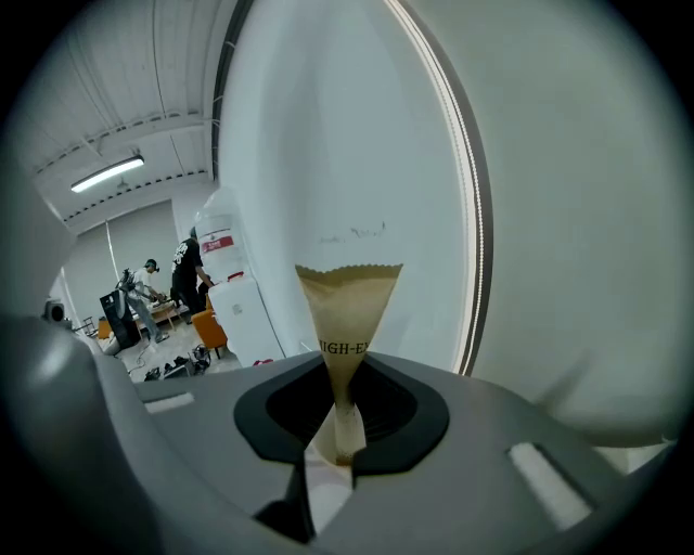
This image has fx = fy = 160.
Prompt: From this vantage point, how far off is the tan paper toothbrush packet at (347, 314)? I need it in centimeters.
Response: About 8.3 cm from the camera.

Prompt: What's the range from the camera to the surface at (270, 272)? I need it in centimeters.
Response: Somewhere near 53.0 cm.

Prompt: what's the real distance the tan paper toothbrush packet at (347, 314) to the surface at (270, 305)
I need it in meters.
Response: The distance is about 0.811 m.

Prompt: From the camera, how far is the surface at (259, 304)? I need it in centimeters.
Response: It's roughly 92.1 cm from the lens.

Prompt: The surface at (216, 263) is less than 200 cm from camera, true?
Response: yes

